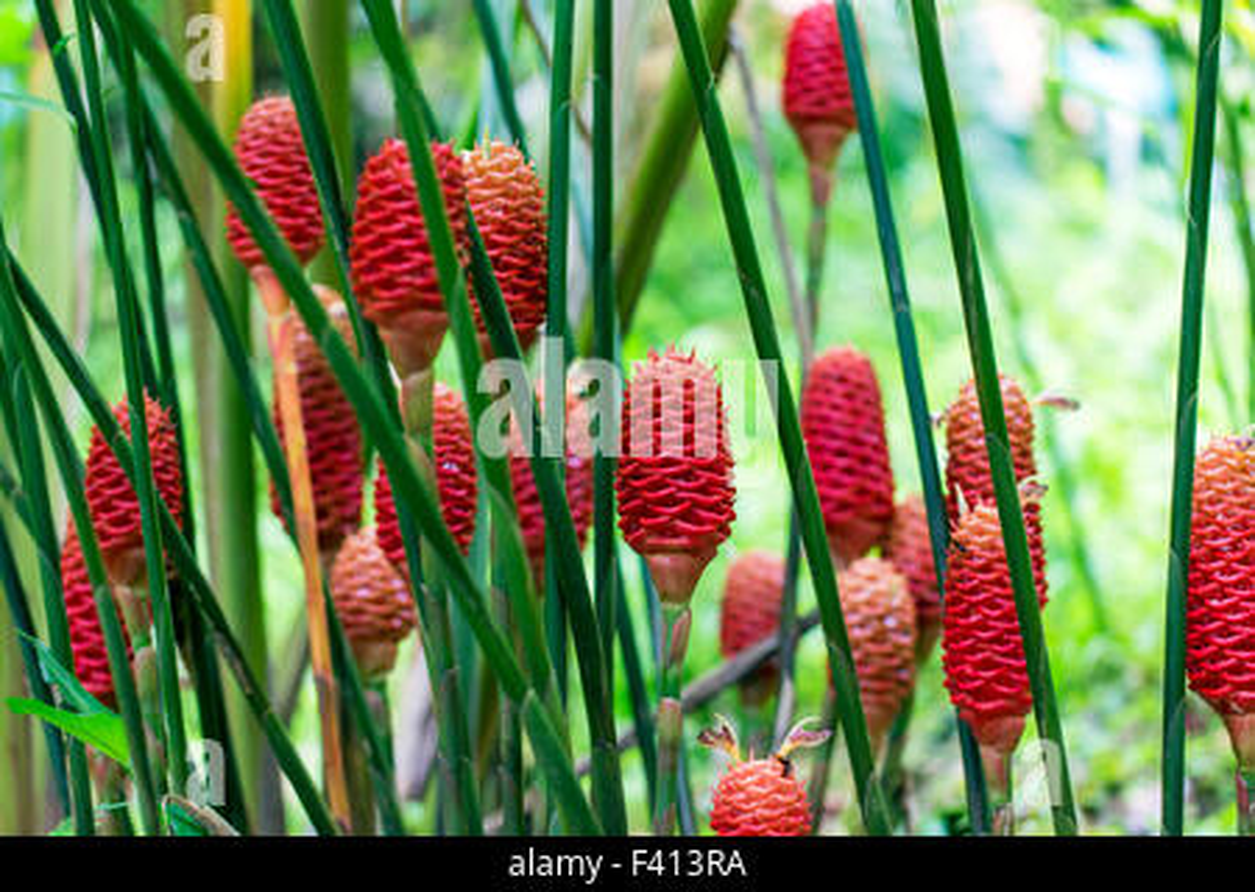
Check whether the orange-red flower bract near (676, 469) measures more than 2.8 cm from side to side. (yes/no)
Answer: Yes.
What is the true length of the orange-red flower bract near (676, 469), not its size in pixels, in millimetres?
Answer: 95 mm.
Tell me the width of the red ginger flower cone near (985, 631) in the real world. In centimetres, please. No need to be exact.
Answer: 4 cm.
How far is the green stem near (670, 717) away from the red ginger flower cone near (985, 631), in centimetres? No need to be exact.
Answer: 13 cm.
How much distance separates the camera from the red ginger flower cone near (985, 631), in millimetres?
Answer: 860 mm.
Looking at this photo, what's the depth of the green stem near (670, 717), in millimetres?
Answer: 835 mm.
